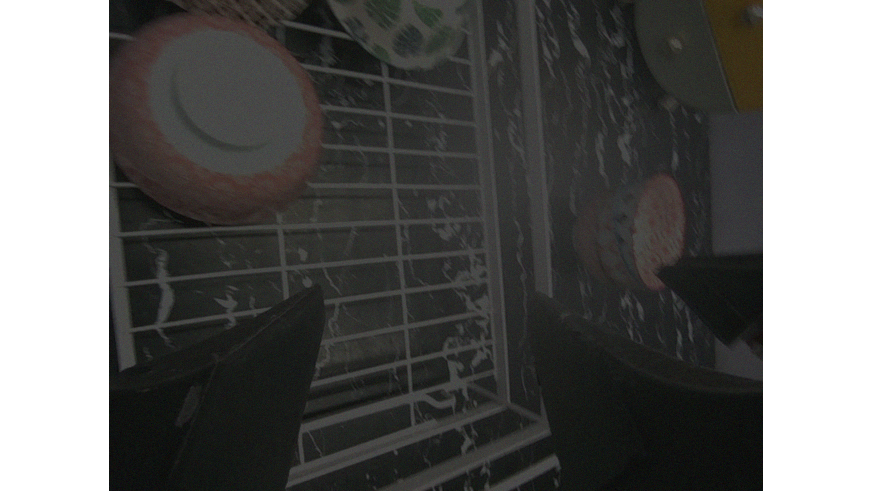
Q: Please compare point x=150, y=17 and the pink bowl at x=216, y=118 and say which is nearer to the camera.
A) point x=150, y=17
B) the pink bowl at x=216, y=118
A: B
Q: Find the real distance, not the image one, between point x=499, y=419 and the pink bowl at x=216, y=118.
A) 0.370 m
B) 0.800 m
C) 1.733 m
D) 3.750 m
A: A
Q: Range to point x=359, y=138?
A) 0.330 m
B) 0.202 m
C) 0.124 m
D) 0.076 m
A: A
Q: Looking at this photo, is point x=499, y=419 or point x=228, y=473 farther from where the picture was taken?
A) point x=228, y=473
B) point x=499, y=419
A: B
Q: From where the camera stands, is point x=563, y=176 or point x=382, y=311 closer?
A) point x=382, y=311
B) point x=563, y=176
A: A
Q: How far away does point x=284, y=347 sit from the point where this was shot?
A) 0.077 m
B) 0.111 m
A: B
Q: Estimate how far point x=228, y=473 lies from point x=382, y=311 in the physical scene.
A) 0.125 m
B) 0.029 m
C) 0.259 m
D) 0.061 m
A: C
